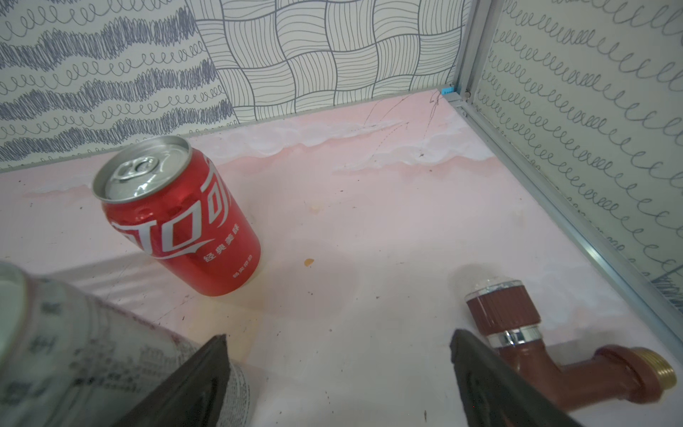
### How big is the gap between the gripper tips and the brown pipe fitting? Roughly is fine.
Close to 6 inches.

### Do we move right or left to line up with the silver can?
Left, I think.

